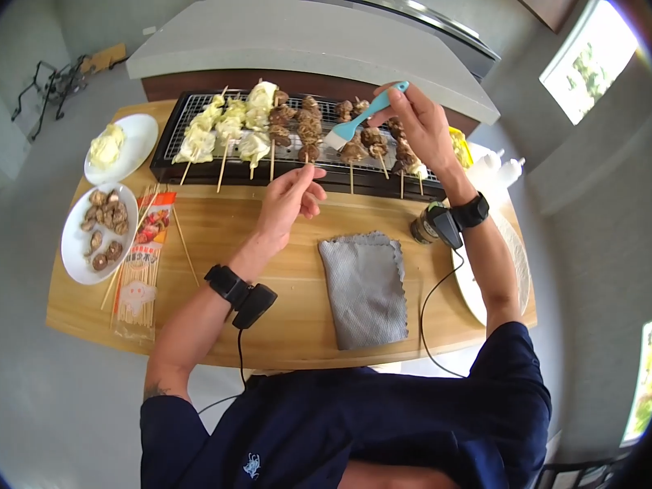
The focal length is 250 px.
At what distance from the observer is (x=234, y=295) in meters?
0.32

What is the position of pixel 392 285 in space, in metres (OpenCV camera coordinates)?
(0.120, 0.073, 0.434)

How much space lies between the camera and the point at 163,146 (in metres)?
0.37

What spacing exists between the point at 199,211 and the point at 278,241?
180 mm

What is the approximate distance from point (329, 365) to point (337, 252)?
7.45 inches

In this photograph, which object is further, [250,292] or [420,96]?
[250,292]

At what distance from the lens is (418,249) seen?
476 millimetres

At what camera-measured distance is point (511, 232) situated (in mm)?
553

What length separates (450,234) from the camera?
0.33 meters

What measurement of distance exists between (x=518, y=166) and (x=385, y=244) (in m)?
0.41

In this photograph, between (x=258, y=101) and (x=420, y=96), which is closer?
(x=420, y=96)

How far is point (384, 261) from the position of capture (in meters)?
0.45

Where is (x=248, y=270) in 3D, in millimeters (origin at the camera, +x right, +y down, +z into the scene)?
(-104, 35, 329)

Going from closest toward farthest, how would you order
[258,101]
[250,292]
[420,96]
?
[420,96] < [250,292] < [258,101]

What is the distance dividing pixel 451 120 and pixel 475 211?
60.1cm

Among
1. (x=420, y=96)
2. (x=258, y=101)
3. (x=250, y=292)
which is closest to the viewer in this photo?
(x=420, y=96)

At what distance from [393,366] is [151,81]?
1070 millimetres

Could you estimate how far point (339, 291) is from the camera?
0.41 meters

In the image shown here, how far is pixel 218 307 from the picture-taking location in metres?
0.30

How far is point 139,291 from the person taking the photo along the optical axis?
1.046 ft

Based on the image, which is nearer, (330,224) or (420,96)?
(420,96)

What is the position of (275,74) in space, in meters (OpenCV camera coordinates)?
(-0.126, -0.450, 0.540)

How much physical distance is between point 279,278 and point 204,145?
0.882 ft
